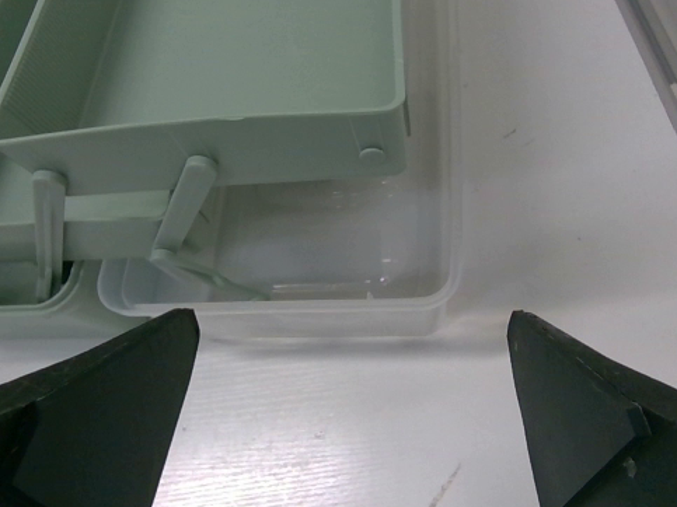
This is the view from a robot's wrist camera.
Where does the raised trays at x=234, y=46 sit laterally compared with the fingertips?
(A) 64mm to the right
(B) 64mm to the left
B
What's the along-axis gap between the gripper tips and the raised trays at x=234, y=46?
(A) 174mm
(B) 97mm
A
